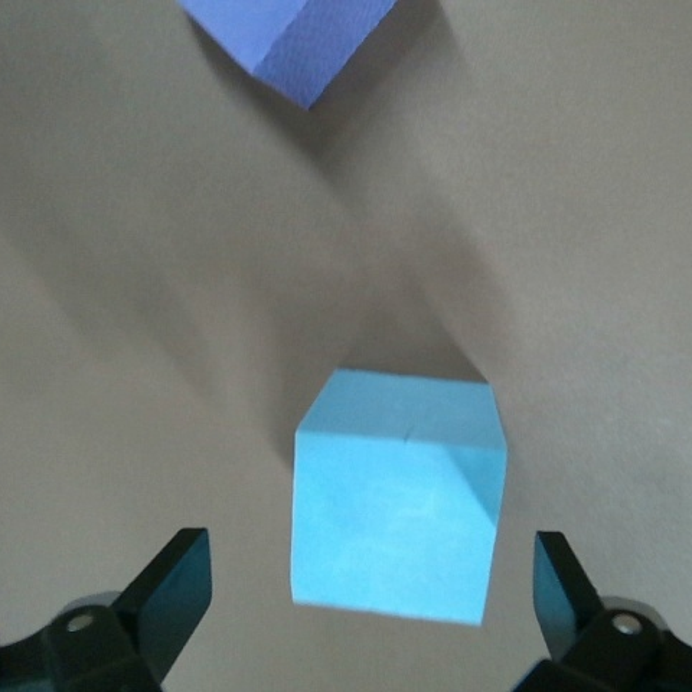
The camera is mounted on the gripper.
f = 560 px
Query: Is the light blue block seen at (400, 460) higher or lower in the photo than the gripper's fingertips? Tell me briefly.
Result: The light blue block seen at (400, 460) is higher in the photo.
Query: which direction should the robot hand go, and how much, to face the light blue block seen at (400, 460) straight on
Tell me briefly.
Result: 0.8 cm right and 3.2 cm up, roughly.
